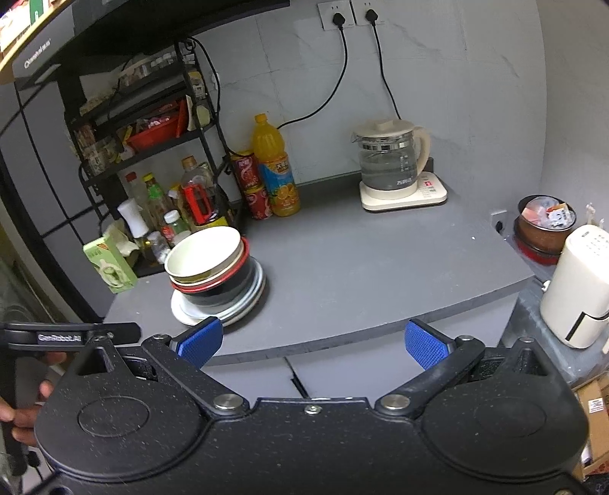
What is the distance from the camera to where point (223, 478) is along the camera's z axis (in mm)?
35

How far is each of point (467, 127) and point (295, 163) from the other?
57.0 cm

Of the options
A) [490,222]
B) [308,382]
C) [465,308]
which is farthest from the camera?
[490,222]

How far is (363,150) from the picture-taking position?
650mm

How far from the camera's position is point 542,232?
0.675m

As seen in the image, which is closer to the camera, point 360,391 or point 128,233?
point 360,391

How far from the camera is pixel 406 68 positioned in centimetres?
64.5

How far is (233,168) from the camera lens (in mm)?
740

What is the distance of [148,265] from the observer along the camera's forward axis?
74.0 centimetres

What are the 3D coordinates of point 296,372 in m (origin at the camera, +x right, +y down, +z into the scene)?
(-0.031, 0.235, 0.522)

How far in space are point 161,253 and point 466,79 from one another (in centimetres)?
103.4

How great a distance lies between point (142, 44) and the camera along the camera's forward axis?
0.456 m

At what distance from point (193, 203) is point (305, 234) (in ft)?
0.927

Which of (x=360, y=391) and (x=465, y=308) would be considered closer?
(x=465, y=308)

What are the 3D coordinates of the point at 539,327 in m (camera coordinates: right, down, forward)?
(0.618, 0.203, 0.569)

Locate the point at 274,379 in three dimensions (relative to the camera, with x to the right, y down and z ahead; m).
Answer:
(-0.076, 0.257, 0.534)

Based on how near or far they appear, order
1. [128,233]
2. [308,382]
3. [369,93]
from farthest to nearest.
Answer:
[128,233]
[369,93]
[308,382]

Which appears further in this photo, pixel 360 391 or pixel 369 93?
pixel 369 93

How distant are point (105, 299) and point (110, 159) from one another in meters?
0.864

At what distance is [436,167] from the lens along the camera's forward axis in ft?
2.730

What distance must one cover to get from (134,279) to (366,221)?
0.665 metres

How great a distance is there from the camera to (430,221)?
0.624m

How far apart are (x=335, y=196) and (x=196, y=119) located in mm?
448
